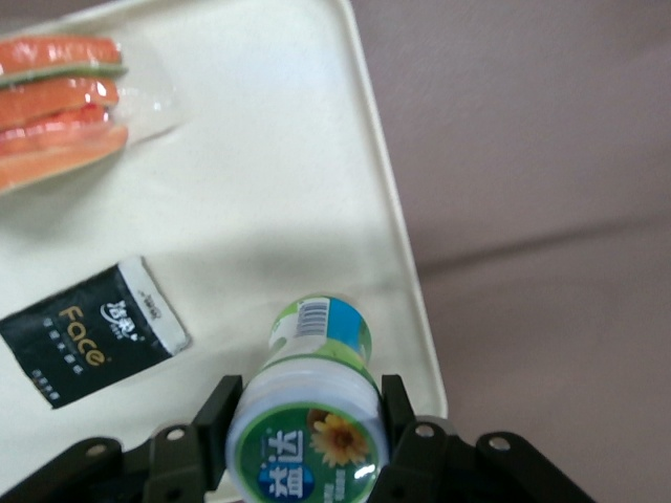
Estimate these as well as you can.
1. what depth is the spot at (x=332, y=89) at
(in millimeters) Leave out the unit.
199
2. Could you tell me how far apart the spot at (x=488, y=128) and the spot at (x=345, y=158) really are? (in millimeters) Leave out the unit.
74
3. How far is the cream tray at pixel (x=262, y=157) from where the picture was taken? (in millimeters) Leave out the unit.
206
